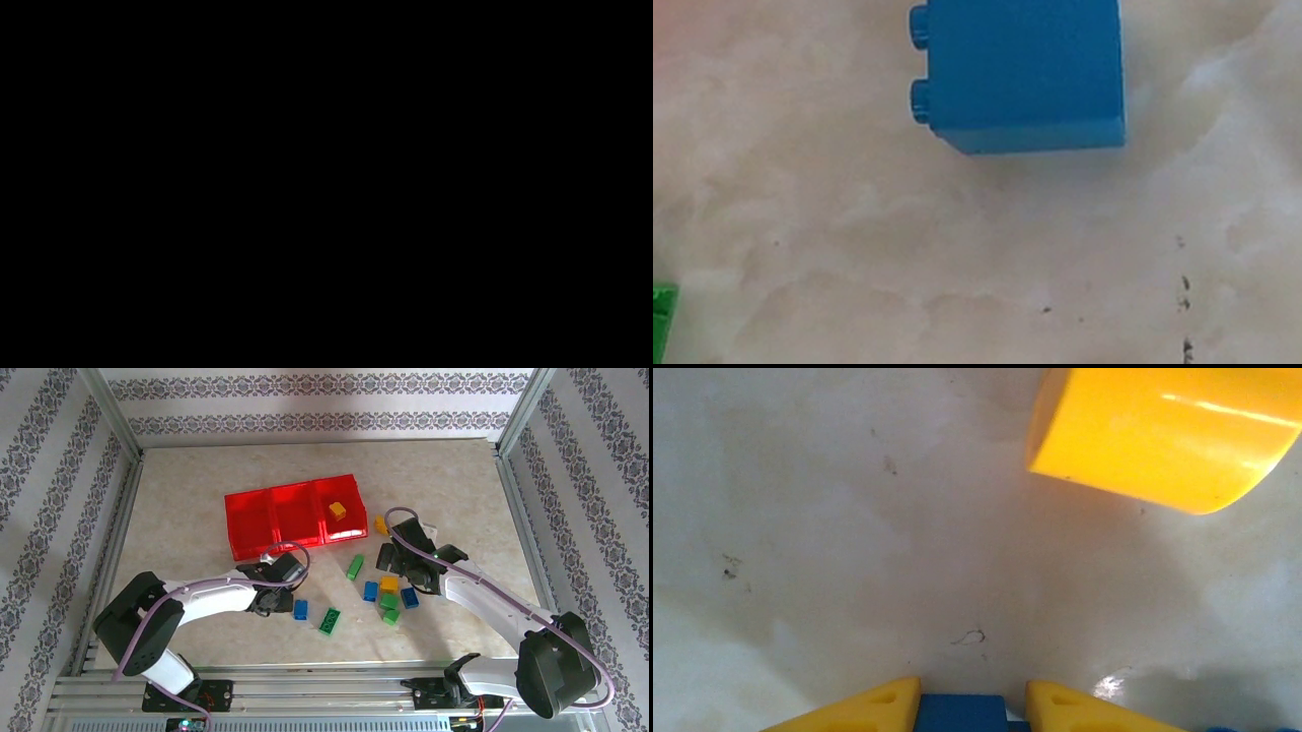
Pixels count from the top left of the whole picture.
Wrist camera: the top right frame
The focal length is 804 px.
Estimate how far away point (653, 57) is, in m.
0.202
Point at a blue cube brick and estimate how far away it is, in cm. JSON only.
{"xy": [1020, 60], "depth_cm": 15.9}
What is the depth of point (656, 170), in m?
0.199
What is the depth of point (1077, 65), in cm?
15.8
